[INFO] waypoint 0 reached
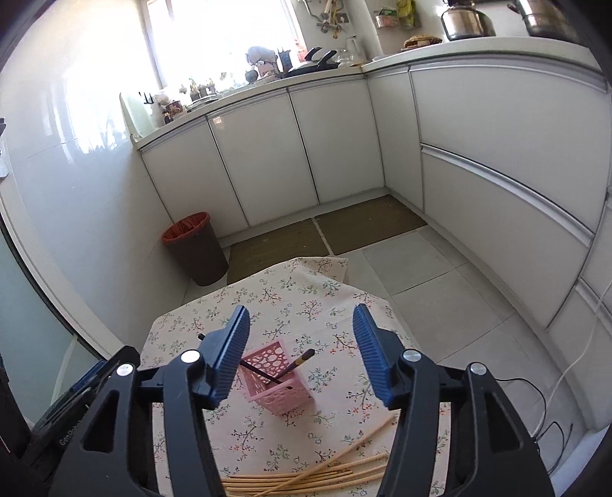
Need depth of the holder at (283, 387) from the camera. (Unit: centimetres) roughly 26.6 cm
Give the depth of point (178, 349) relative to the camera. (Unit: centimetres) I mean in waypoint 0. roughly 47.5 cm
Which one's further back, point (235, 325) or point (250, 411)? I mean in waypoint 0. point (250, 411)
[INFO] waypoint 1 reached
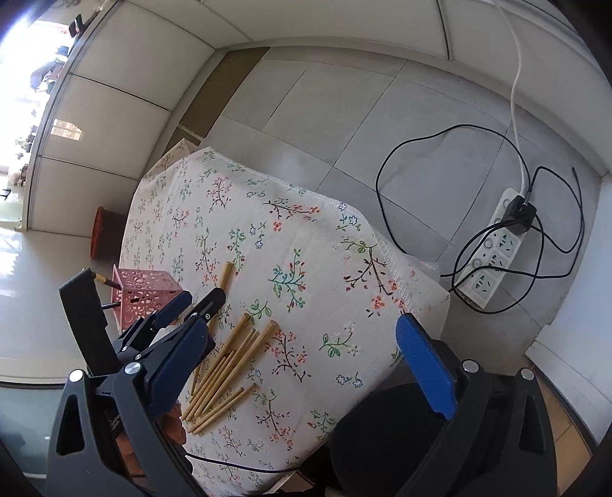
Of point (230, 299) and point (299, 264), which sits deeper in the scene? point (230, 299)
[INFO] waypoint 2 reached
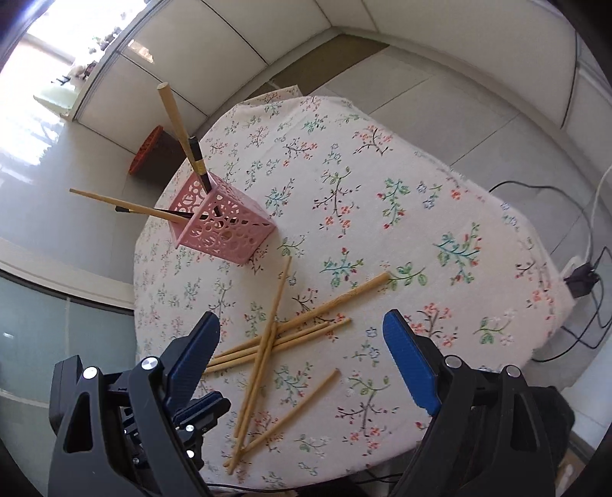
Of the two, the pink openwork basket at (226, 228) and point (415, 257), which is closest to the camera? point (415, 257)
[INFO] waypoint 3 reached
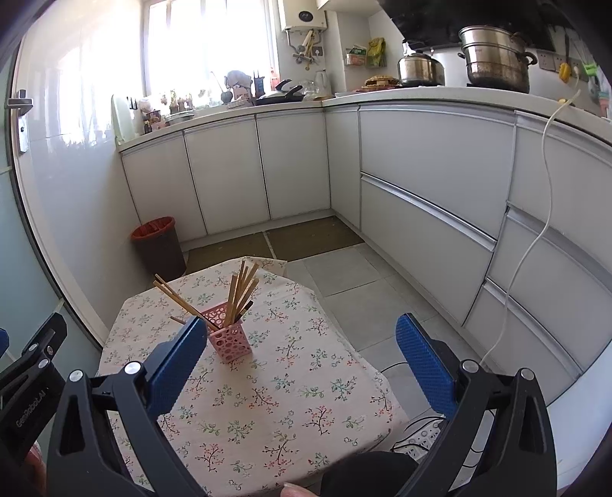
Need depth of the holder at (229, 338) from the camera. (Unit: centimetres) roughly 41.9 cm
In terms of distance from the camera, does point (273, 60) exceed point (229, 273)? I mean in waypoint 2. yes
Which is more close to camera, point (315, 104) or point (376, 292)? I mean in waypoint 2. point (376, 292)
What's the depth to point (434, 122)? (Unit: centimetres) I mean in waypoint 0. roughly 63.4 cm
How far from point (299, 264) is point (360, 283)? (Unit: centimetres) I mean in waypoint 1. roughly 6.1 cm
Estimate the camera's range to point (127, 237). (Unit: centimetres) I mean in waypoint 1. roughly 49.1 cm
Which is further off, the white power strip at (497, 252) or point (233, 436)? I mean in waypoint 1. the white power strip at (497, 252)
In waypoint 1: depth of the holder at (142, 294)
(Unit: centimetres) roughly 27.3 cm
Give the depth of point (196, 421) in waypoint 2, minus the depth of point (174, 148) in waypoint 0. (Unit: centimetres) -80.9 cm
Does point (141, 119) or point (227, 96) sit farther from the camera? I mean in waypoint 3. point (227, 96)
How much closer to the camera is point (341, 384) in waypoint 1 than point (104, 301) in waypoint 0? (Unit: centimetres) 35.4 cm
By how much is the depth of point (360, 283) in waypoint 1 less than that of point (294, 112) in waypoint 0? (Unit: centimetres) 79.9 cm
